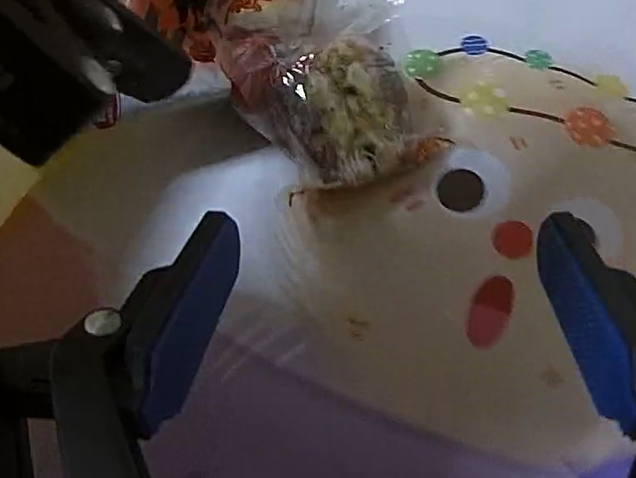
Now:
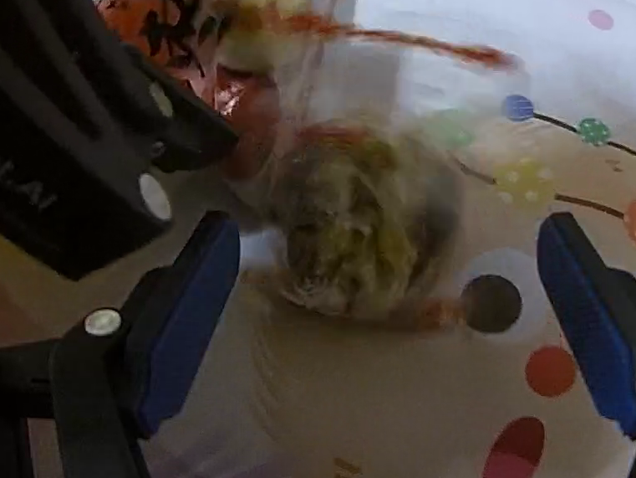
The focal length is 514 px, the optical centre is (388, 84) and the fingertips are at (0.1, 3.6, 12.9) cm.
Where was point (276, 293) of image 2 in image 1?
[292, 194]
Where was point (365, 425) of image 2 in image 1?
[370, 288]
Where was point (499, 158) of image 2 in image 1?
[461, 83]
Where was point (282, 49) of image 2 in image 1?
[283, 11]
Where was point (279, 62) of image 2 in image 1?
[281, 21]
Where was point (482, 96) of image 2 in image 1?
[444, 38]
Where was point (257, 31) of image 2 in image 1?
out of view
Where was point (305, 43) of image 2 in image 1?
[301, 5]
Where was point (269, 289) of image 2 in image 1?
[284, 196]
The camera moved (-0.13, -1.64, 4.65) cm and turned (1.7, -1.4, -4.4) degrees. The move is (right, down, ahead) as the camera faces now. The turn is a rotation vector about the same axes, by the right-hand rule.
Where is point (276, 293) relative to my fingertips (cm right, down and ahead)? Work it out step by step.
Same point in image 1: (292, 194)
Lens distortion: too large to triangulate
Estimated depth: about 13.6 cm
Right of the camera: about -3.2 cm
Down from the camera: about 6.0 cm
Offset = (right, down, depth) - fingertips = (-3.2, 6.0, 13.6) - (0.1, 3.6, 12.9) = (-3.3, 2.4, 0.7) cm
If I closed now, would that point be between the fingertips? no
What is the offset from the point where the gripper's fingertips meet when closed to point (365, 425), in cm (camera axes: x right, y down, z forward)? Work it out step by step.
Same point in image 1: (370, 288)
Lens distortion: too large to triangulate
Estimated depth: about 11.1 cm
Right of the camera: about -0.6 cm
Down from the camera: about 8.8 cm
Offset = (right, down, depth) - fingertips = (-0.6, 8.8, 11.1) - (0.1, 3.6, 12.9) = (-0.7, 5.2, -1.8) cm
If I closed now, would that point be between the fingertips? no
